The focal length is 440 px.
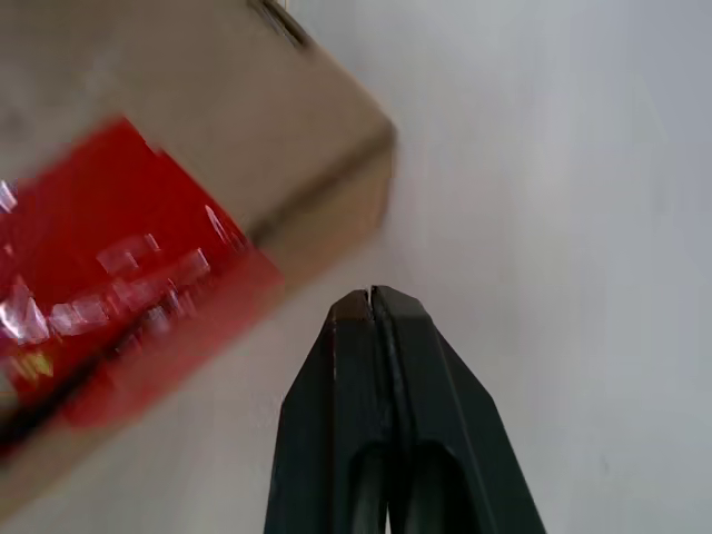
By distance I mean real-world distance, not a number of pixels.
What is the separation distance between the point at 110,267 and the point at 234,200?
0.03 metres

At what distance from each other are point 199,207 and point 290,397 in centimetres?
5.0

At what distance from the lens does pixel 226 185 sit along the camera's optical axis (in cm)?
9.5

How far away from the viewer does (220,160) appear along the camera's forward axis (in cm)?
9.7

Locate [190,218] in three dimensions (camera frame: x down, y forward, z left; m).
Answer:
(-0.010, 0.094, 0.034)

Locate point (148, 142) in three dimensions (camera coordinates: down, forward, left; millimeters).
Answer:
(-28, 100, 46)

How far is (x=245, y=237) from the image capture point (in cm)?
9.2

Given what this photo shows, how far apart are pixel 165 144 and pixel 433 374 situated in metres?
0.08

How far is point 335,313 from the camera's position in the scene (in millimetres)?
79

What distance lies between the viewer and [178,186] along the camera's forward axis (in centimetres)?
9.6

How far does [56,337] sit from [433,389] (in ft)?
0.25

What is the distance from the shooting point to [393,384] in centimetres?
6.4

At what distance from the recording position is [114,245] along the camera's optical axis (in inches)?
3.66

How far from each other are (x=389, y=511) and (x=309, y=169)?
2.61 inches

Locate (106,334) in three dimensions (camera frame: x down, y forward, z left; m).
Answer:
(0.014, 0.088, 0.049)

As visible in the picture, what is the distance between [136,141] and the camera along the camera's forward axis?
100 mm

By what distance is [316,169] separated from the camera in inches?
3.73
